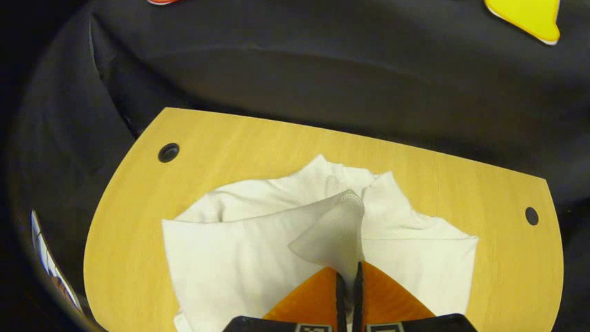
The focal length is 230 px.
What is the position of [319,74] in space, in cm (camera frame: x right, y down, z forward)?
(3.0, -15.6, 30.8)

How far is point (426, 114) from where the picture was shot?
1.015 ft

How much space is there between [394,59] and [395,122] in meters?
0.14

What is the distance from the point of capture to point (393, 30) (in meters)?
0.21

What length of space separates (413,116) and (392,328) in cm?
35.6

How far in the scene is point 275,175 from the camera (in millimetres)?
362

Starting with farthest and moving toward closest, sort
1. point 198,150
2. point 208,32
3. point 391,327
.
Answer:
point 198,150
point 208,32
point 391,327

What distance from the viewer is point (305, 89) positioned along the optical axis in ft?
1.12

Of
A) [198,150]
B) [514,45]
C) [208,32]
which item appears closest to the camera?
[514,45]

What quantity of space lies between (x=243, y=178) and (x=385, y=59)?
0.980 feet

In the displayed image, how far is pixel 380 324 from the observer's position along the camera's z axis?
2.34 inches

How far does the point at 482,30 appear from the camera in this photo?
0.15m

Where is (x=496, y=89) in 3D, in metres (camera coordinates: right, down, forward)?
(0.290, -0.141, 0.212)

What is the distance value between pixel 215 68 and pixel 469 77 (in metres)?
0.41

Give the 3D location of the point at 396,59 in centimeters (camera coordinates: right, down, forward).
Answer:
(12.6, -16.8, 24.5)

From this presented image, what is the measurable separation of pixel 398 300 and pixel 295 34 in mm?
338

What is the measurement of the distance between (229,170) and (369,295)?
1.087 ft

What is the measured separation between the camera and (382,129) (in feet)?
1.23

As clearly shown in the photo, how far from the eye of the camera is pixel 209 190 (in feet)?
1.16

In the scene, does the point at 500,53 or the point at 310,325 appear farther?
the point at 500,53

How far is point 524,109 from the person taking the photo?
8.45 inches

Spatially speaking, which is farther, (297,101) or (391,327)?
(297,101)
